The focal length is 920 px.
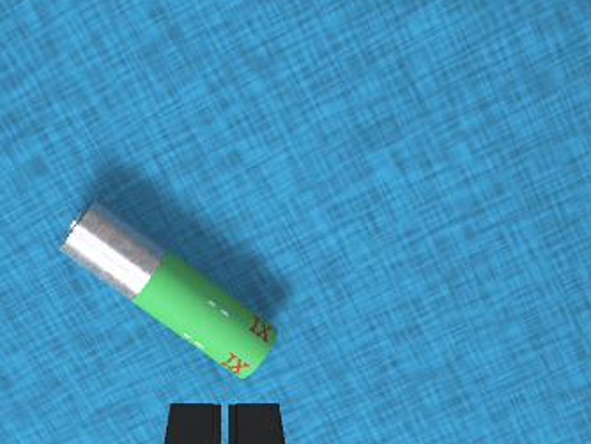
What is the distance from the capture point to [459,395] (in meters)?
0.285

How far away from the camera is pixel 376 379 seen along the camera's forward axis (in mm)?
283

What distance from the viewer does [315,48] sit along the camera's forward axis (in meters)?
0.255

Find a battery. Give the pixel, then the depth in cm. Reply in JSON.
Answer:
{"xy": [168, 289], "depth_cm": 25.3}

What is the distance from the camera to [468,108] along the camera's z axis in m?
0.262

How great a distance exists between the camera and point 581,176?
0.269 meters

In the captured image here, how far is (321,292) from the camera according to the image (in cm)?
27.4

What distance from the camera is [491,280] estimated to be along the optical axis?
27.6 centimetres

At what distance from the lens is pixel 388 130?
0.262 meters
